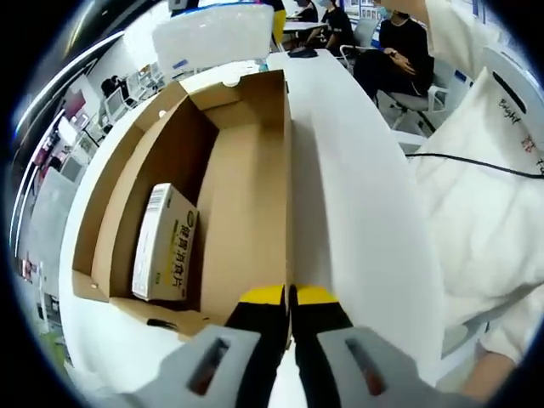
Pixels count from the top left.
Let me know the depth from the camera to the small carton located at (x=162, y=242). Approx. 13.8 cm.
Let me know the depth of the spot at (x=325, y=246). Approx. 17.4 cm.
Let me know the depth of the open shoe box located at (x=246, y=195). Approx. 21.1 cm.
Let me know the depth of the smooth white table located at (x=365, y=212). Approx. 18.4 cm.
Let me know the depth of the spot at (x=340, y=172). Approx. 21.2 cm.
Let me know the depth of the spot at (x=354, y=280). Approx. 15.3 cm.
